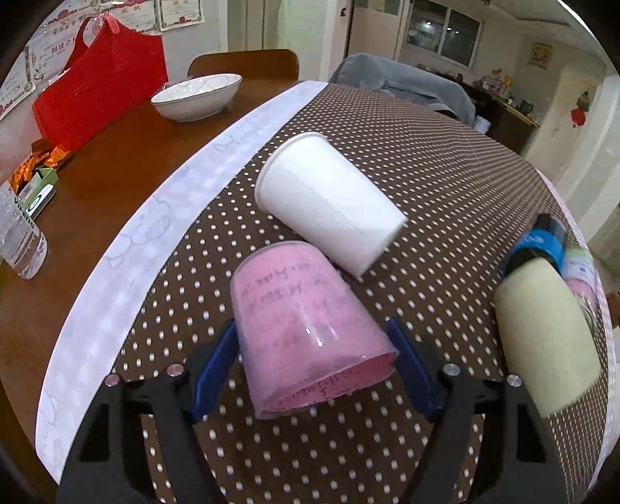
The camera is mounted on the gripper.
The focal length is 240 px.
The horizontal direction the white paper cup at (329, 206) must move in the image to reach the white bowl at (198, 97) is left.
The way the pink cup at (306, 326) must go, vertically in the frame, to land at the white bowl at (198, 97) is up.
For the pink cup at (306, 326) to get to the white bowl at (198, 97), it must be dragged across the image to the left.
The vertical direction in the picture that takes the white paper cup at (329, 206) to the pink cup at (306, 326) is down.
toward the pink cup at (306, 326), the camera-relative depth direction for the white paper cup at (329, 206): closer
